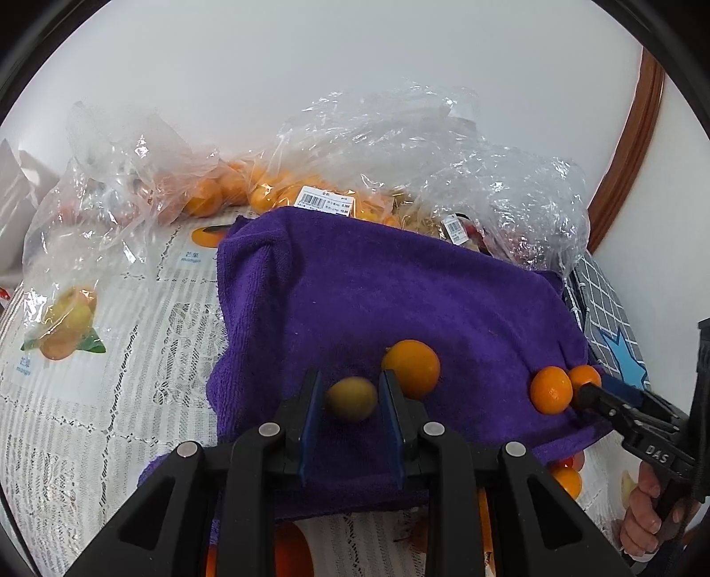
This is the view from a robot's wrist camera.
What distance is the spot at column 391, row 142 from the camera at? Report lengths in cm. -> Roughly 29.2 centimeters.
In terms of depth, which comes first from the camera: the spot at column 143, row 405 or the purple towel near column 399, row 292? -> The spot at column 143, row 405.
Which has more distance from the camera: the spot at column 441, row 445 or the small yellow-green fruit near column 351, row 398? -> The small yellow-green fruit near column 351, row 398.
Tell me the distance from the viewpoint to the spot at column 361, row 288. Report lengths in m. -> Roughly 0.217 meters.
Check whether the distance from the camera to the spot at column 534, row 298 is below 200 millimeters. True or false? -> False.
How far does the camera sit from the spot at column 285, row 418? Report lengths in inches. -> Roughly 3.3 inches.
